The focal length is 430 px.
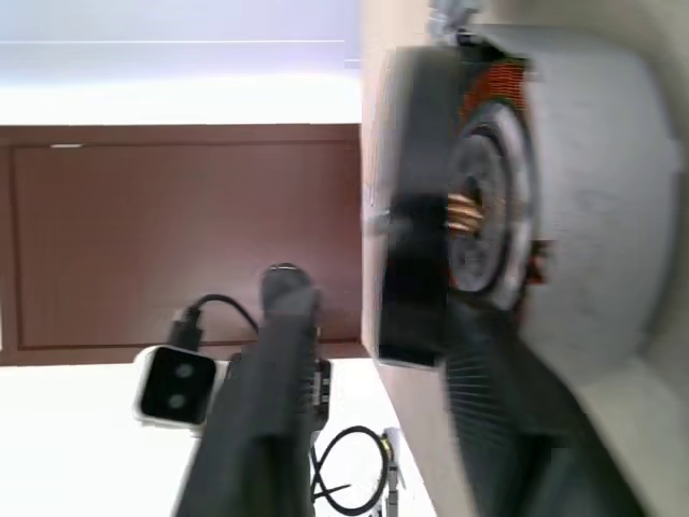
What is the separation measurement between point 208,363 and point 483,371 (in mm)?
223

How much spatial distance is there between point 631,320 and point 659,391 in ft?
0.061

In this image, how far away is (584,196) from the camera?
0.266 ft

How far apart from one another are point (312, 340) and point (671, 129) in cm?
8.0

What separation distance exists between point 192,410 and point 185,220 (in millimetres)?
762

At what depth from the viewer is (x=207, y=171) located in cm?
93.3

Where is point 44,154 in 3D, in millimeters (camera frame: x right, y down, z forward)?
(-643, -231, 924)

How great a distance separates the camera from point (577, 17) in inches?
4.27

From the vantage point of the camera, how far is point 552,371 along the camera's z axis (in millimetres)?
70

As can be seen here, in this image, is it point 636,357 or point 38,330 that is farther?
point 38,330

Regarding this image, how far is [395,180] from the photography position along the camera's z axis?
89 millimetres

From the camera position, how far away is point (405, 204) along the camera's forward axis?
88 millimetres

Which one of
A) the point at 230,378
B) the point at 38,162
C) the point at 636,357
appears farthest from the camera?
the point at 38,162

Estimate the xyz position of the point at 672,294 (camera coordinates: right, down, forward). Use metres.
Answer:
(0.067, 0.007, 0.084)

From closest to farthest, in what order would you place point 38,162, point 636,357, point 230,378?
point 230,378 → point 636,357 → point 38,162

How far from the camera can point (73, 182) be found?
933mm

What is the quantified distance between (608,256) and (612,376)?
0.035 m

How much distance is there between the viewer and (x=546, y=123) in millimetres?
84

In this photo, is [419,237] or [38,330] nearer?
[419,237]

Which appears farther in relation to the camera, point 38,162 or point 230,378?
point 38,162

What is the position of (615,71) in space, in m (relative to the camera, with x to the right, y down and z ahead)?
(0.057, -0.039, 0.086)

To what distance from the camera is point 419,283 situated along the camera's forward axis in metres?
0.087

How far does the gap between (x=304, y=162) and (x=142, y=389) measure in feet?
2.461
